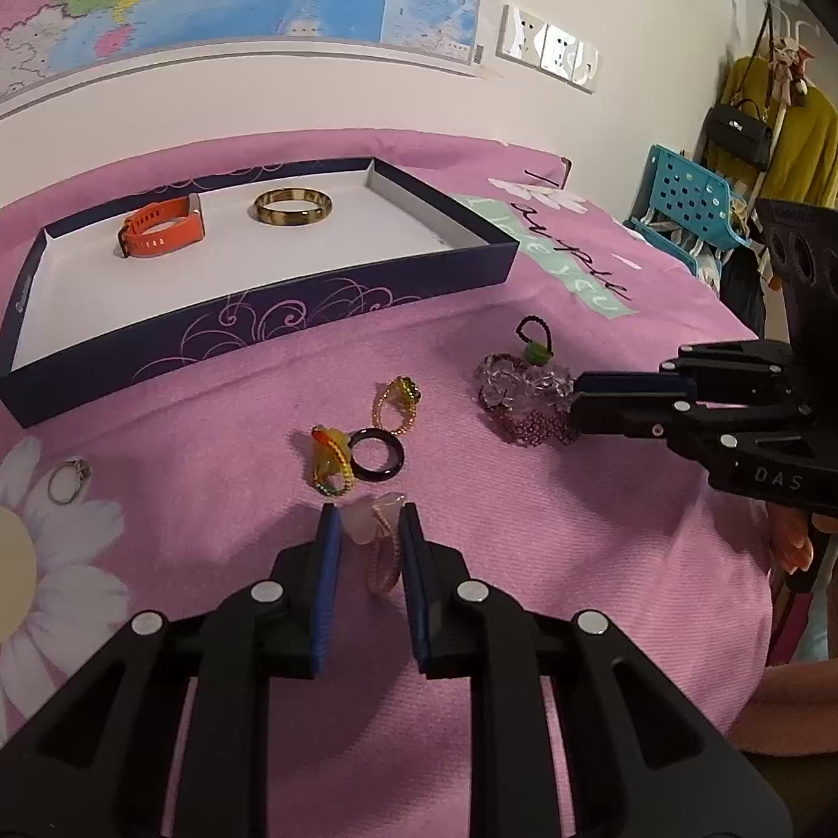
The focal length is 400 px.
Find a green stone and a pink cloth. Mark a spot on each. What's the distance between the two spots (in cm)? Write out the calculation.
Green stone: pixel (398, 403), depth ≈ 16.6 cm
Pink cloth: pixel (209, 413), depth ≈ 15.2 cm
Gap across the image ≈ 7.7 cm
Depth gap = 16.6 − 15.2 = 1.4 cm
Total distance = √(gap across the image² + depth gap²) = √(7.7² + 1.4²) = 7.8 cm
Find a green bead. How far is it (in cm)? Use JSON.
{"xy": [533, 340], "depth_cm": 19.5}
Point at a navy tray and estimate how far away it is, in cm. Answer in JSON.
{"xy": [261, 316], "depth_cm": 16.9}
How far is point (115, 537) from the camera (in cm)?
11.4
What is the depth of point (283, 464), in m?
0.14
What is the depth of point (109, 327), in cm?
17.6
